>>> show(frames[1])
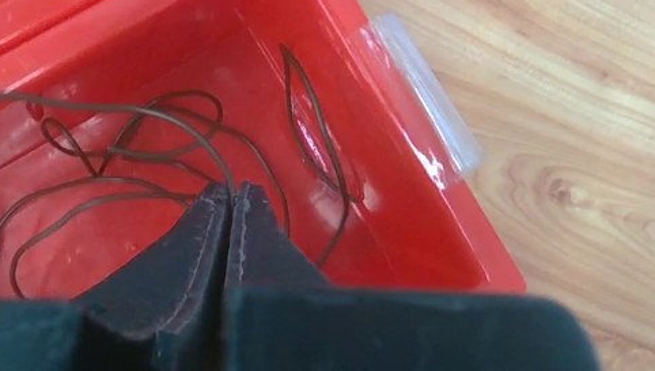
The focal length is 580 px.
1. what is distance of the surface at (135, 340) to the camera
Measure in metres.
0.04
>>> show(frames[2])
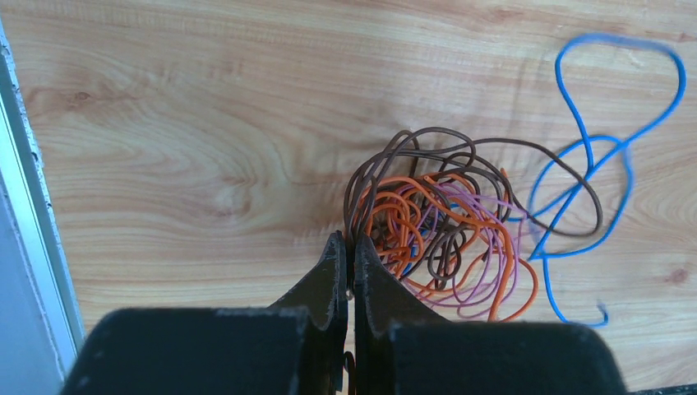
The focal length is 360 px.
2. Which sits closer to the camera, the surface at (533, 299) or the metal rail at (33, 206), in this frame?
metal rail at (33, 206)
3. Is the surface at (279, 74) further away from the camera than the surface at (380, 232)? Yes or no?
no
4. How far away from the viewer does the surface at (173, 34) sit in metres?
0.12
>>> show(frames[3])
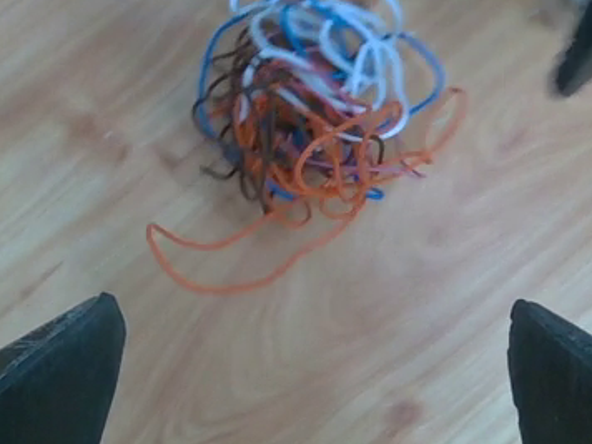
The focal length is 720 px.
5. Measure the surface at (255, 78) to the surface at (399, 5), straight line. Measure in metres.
0.08
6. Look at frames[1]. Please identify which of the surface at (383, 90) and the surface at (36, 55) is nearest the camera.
surface at (36, 55)
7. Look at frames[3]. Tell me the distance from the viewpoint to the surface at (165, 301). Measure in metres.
0.29
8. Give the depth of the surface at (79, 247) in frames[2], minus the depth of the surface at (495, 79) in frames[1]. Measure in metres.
-0.10
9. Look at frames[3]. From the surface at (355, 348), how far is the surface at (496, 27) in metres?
0.15
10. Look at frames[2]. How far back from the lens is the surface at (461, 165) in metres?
0.16
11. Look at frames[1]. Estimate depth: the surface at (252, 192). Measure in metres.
0.13
